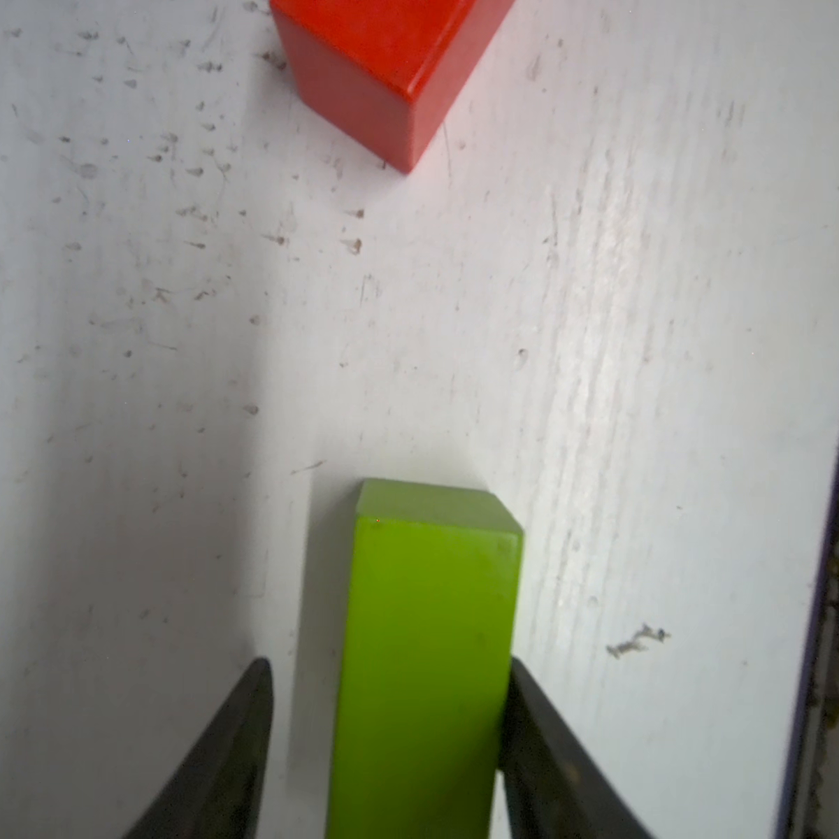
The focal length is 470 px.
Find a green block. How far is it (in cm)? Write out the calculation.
Pixel: (438, 537)
Edges: (343, 658), (508, 674)
Size in the image = sqrt((508 - 343)**2 + (674 - 658)**2) = 166 px
Real size ~ 2.9 cm
Depth = focal length * real size / size in the image = 470 * 2.9 / 166 = 8.2 cm
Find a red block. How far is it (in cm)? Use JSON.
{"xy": [382, 59], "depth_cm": 7.8}
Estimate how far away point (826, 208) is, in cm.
10.3
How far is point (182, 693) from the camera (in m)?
0.12
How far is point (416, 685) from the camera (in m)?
0.08
